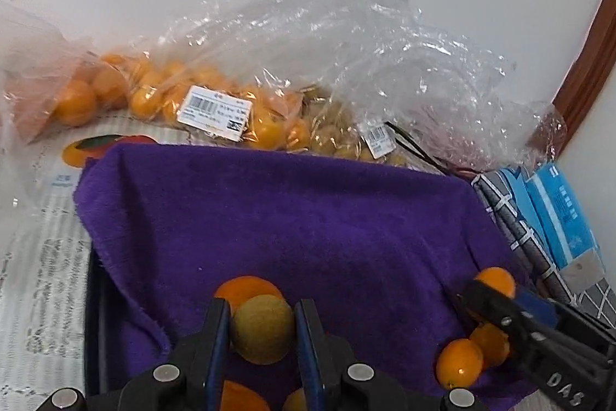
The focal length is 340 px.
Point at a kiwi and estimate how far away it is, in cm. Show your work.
Pixel: (262, 323)
Edge pixels: (262, 295), (262, 365)
Size in the image = 365 − 295 = 70 px
True size ≈ 2.5 cm
Distance = focal length × true size ÷ size in the image = 340 × 2.5 ÷ 70 = 12.1 cm
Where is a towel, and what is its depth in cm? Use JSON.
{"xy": [381, 244], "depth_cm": 24.9}
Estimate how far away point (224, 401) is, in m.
0.116
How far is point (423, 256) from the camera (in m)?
0.250
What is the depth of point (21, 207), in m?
0.186
